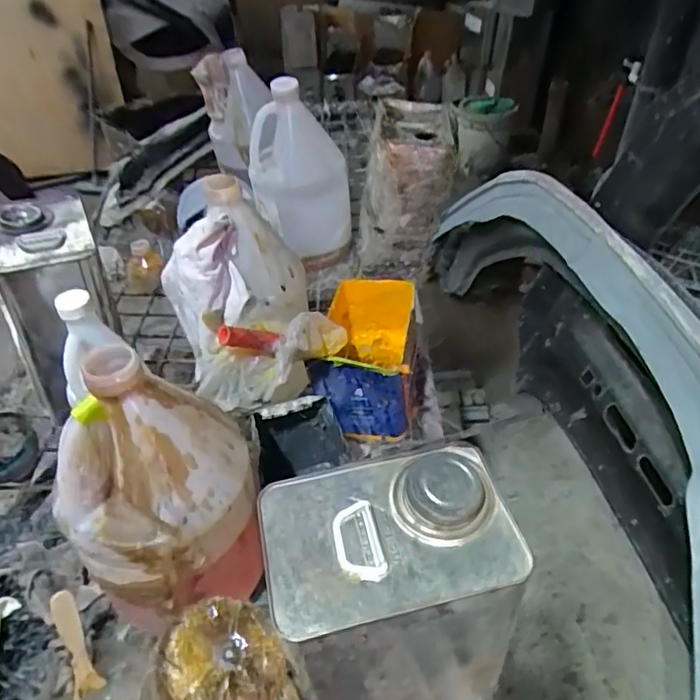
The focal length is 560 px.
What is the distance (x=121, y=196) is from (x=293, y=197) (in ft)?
1.443

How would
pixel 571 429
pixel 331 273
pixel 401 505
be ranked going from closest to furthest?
pixel 401 505
pixel 331 273
pixel 571 429

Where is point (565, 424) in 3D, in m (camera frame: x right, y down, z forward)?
(0.619, 0.213, 1.616)

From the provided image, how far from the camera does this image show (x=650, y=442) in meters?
1.306

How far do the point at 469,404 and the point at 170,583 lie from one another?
1.442 metres

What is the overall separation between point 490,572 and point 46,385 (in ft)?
6.108

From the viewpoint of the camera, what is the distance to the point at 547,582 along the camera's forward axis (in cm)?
134.3

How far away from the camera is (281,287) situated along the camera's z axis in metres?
0.644

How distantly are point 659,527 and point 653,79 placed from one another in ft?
5.142

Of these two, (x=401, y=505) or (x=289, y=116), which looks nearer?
(x=401, y=505)

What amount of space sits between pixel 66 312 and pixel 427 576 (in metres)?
1.977

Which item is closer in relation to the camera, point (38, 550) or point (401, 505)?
point (401, 505)

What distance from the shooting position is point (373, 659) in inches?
13.33

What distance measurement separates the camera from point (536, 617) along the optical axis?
1.272 m

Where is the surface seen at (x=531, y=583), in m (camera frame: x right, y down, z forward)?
(0.428, 0.551, 1.325)

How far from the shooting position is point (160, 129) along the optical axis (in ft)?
4.085

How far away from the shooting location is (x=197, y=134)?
1.135 m

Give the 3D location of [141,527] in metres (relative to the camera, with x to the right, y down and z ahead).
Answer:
(-0.154, 0.131, 0.415)

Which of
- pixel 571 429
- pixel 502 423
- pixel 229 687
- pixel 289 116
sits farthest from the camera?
pixel 502 423

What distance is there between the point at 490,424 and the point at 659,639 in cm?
71.2

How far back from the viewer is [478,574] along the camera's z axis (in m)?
0.329

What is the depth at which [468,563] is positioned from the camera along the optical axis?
1.106 feet
